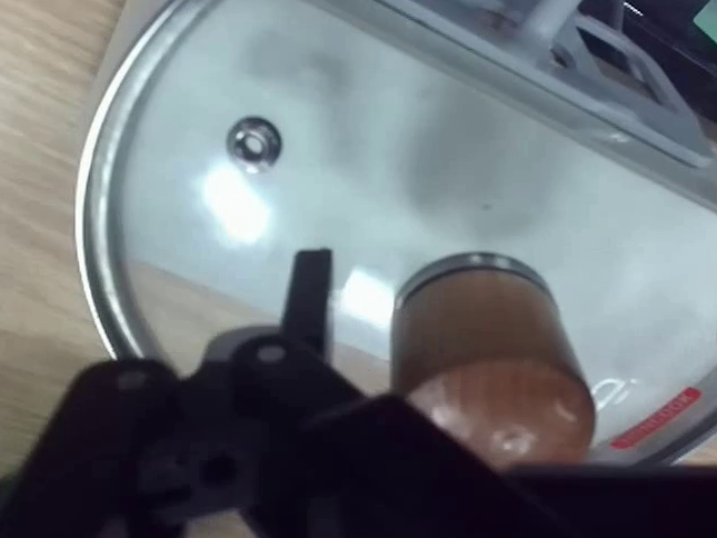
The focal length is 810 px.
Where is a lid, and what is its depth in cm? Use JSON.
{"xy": [481, 66], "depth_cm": 18.9}
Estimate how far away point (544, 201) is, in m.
0.195
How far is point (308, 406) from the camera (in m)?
0.105
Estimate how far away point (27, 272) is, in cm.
27.2
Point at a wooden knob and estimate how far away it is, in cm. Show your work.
Location: (481, 355)
Opposite edges: (393, 368), (571, 354)
Span in pixels = √((571 - 393)² + (368 - 354)²) = 179 px
Actual span ≈ 3.3 cm
Distance from the camera = focal length × actual span / span in pixels = 810 × 3.3 / 179 = 14.9 cm
